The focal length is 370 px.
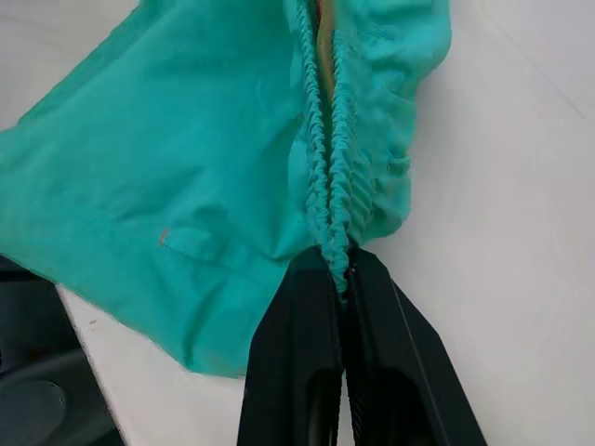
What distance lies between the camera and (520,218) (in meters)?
0.252

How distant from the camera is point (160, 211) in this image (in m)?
0.193

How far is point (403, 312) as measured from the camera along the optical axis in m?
0.068

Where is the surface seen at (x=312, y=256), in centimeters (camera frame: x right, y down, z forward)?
(0.4, 0.7, 7.7)

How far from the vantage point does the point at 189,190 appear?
0.192m

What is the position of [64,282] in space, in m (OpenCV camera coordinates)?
(-0.120, 0.031, 0.190)

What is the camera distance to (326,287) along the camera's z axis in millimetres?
70

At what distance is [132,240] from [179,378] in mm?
84

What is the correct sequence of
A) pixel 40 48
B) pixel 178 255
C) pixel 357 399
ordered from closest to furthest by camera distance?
pixel 357 399 < pixel 178 255 < pixel 40 48

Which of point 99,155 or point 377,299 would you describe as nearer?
point 377,299

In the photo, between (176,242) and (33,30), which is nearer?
(176,242)

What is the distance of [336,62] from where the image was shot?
0.308 ft

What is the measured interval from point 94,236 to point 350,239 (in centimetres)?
16.3

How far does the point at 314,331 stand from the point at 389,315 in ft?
0.047

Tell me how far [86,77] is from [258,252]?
16.6 cm

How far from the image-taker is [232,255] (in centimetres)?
18.6

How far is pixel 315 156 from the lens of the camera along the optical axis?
84mm

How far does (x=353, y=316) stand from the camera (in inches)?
2.78

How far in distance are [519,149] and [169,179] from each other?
24.4 cm

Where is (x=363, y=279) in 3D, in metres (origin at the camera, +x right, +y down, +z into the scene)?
(0.014, 0.011, 0.072)

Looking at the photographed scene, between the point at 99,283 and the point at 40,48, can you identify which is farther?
the point at 40,48

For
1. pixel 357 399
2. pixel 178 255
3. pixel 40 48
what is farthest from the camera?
pixel 40 48

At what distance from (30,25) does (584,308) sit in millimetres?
442
